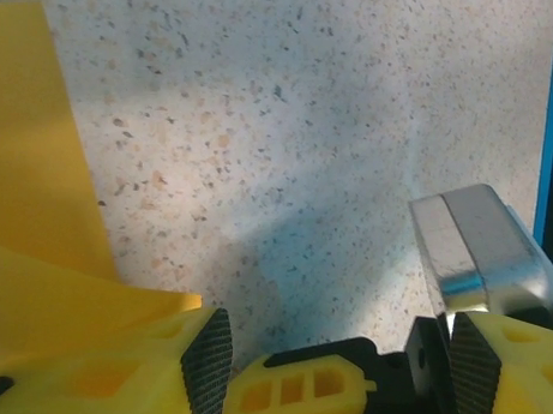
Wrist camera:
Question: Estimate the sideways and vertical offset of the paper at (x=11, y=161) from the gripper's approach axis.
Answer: Shift 69 millimetres to the left and 29 millimetres up.

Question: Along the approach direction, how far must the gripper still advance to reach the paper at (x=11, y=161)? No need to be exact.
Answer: 17 millimetres.

